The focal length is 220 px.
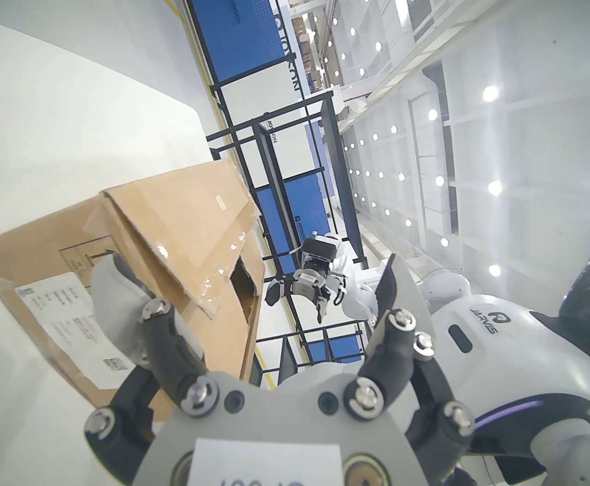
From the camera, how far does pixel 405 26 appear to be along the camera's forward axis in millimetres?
3979

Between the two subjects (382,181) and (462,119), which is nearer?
(462,119)

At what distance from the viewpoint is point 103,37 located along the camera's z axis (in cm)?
118.3

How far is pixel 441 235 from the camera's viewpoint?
528.7cm

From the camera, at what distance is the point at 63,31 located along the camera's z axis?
3.010ft

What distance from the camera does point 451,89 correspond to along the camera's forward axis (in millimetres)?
4035

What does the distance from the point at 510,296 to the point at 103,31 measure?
656.6 centimetres

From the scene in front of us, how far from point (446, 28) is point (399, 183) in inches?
128.82

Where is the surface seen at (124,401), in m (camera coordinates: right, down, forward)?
(-0.057, 0.056, 0.075)

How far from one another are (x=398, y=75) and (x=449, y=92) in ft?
3.525

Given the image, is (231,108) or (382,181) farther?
(382,181)

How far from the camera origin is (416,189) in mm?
5486

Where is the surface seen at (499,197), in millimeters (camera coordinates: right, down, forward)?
(4022, -920, 3831)

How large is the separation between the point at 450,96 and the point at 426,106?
556 mm

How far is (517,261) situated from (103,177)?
227.44 inches

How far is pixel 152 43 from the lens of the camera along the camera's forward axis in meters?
1.679

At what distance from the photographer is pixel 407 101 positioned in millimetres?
4981

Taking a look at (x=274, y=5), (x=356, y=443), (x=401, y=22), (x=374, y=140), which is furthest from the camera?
(x=374, y=140)

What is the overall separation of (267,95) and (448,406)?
327.3cm

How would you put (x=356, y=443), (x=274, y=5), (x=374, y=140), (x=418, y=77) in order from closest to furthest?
(x=356, y=443) < (x=274, y=5) < (x=418, y=77) < (x=374, y=140)

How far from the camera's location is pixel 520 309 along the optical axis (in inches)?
15.64

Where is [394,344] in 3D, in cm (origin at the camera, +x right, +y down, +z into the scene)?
(3.8, 3.3, 7.3)

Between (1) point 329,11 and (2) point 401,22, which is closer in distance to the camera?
(2) point 401,22
